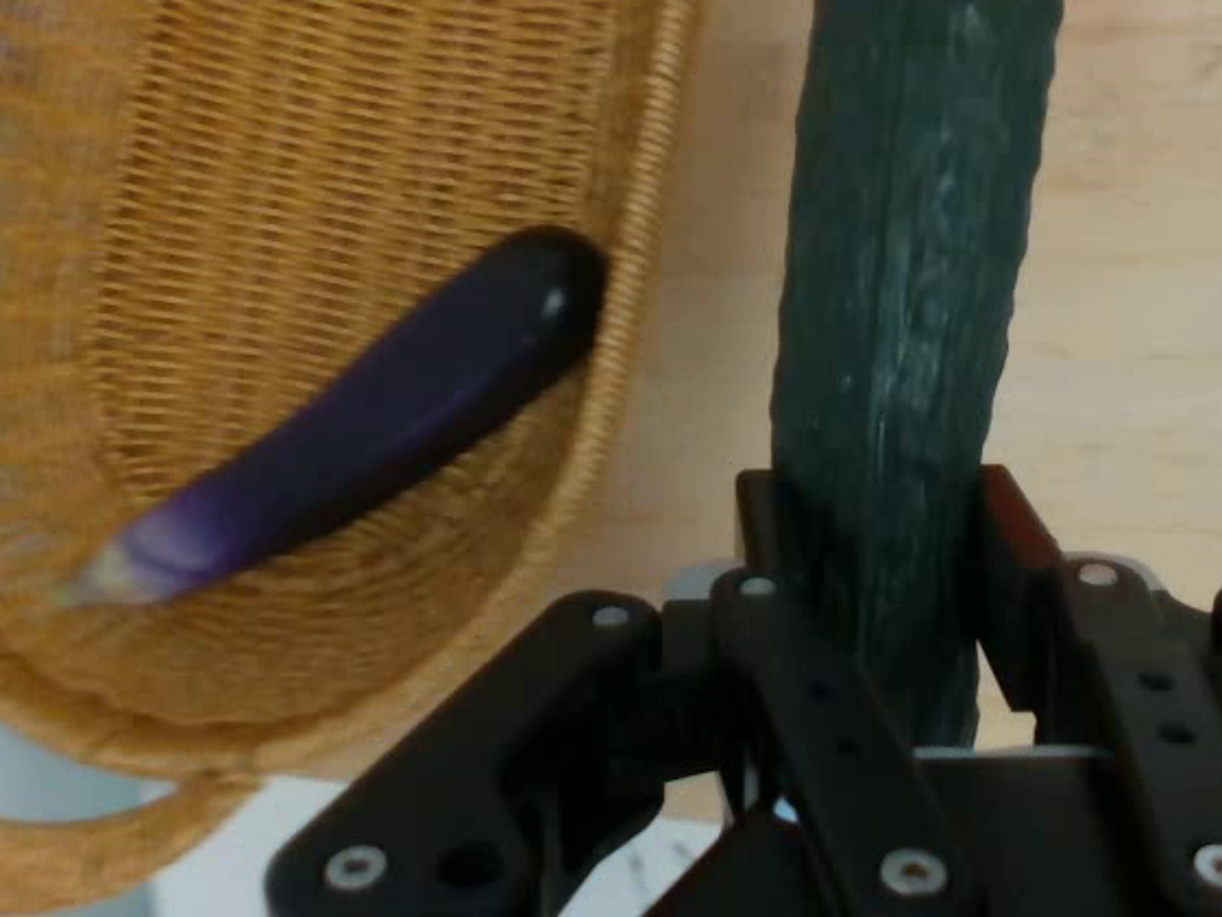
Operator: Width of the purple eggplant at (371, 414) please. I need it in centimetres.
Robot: 4
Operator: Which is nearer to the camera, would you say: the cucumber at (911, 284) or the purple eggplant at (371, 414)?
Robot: cucumber
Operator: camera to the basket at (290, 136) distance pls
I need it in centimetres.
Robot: 44
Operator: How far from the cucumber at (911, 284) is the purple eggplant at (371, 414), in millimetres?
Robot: 241
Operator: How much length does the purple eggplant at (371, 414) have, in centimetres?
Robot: 18
